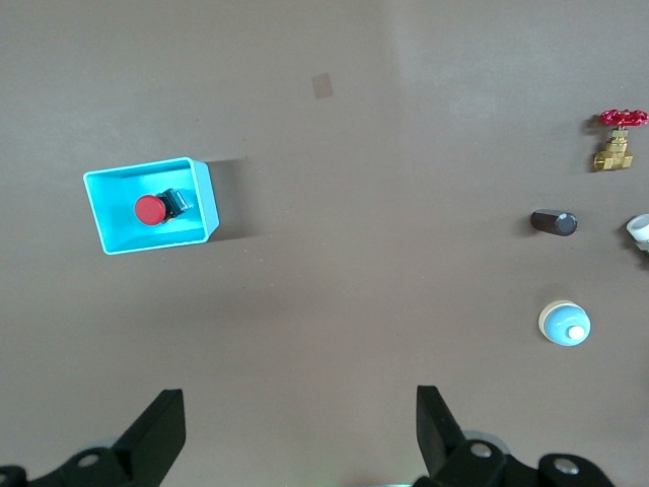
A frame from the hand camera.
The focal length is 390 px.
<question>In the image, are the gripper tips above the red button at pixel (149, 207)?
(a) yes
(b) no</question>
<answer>(b) no</answer>
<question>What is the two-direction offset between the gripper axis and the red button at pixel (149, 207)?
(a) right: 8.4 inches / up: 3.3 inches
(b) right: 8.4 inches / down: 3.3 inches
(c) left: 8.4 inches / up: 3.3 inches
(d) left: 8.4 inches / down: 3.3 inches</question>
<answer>(c) left: 8.4 inches / up: 3.3 inches</answer>
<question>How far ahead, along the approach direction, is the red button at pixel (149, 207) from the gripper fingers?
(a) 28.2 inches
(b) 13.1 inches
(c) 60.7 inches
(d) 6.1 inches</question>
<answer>(b) 13.1 inches</answer>
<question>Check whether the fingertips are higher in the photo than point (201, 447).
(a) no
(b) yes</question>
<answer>(b) yes</answer>
